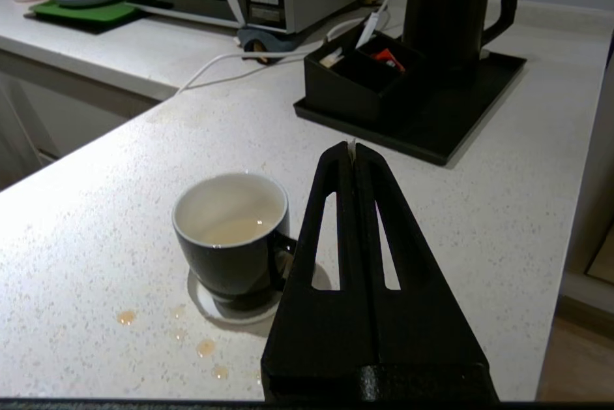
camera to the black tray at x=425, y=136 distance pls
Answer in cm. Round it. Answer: Roughly 57 centimeters
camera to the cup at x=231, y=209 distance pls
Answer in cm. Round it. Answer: Roughly 37 centimeters
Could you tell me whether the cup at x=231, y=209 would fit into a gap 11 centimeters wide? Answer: Yes
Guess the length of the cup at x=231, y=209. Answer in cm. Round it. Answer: Roughly 12 centimeters
